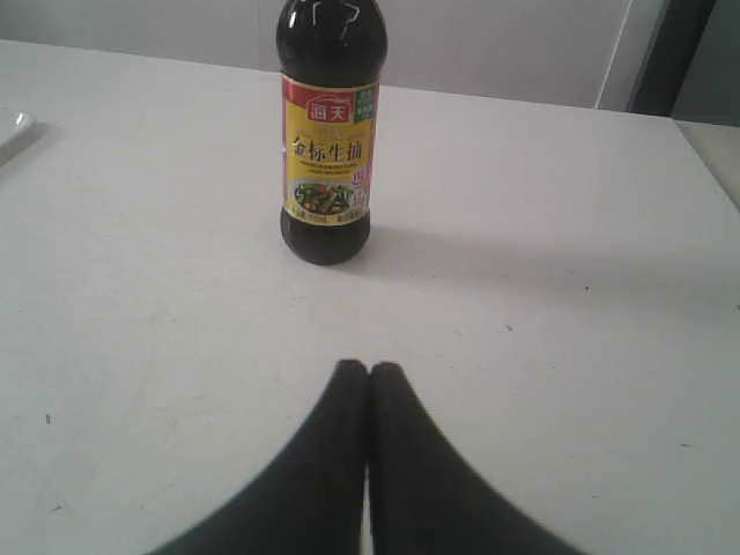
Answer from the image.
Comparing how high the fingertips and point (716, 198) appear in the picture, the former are lower.
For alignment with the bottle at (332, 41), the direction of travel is left.
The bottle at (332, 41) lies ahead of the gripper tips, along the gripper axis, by 23.0 cm.
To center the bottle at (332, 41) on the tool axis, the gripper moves 1.6 cm to the left and 7.1 cm up.
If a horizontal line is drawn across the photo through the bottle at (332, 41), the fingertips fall below it.
